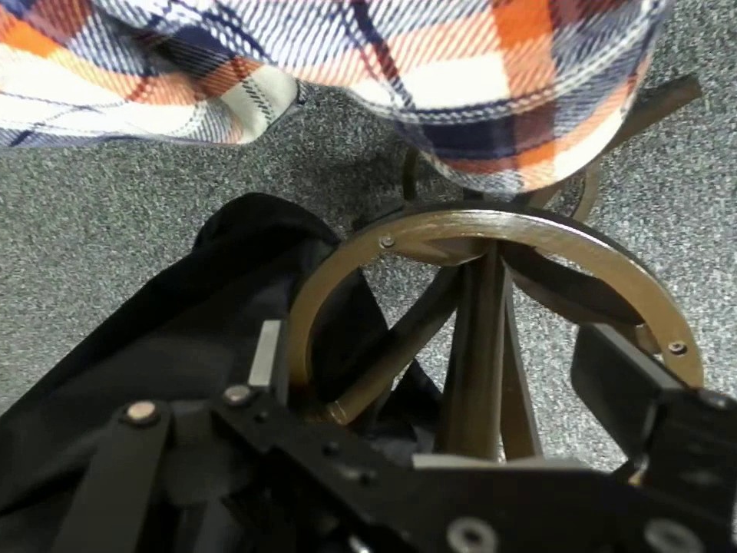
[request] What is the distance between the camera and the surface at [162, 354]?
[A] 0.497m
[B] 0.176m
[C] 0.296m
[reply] [C] 0.296m
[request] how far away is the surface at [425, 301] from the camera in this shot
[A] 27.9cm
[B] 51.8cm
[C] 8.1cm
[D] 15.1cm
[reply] [B] 51.8cm
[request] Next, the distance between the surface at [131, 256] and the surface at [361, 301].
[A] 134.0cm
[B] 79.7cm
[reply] [B] 79.7cm
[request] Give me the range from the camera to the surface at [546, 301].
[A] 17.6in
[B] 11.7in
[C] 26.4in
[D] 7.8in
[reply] [A] 17.6in
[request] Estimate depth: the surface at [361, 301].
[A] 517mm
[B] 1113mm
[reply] [A] 517mm
